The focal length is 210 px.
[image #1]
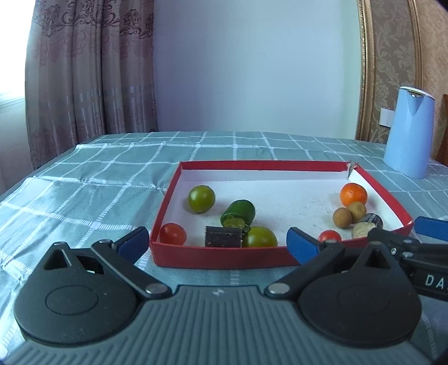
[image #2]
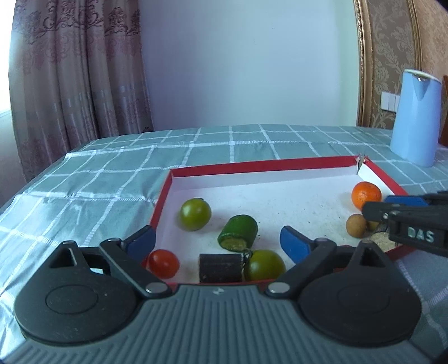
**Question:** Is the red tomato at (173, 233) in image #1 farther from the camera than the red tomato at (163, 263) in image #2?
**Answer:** Yes.

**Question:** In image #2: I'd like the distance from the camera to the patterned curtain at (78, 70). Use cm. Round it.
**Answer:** 67

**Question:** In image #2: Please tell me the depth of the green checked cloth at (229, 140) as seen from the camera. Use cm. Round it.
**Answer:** 49

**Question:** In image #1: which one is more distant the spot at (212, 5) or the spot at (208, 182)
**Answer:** spot at (212, 5)

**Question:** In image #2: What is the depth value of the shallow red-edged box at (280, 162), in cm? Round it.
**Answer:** 30

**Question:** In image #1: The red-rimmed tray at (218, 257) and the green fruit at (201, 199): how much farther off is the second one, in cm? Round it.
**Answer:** 8

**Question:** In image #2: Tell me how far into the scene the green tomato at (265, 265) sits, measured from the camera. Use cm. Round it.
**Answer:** 15

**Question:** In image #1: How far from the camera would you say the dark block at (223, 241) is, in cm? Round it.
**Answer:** 18

